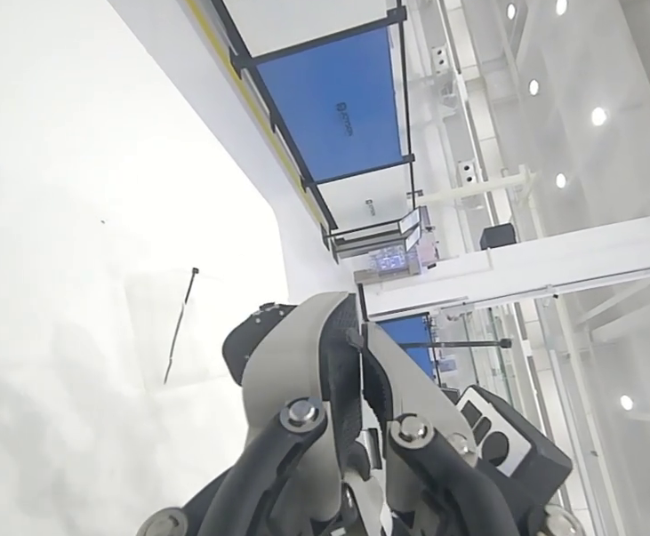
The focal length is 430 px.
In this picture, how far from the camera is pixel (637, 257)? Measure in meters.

Around 2.965m

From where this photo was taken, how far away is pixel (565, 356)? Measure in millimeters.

Around 4330mm

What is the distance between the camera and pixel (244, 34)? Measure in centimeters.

Around 240.5cm

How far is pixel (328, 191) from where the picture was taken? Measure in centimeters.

Around 345.9cm

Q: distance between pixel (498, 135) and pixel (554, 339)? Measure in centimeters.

Around 251.4cm

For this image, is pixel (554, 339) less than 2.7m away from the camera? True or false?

False

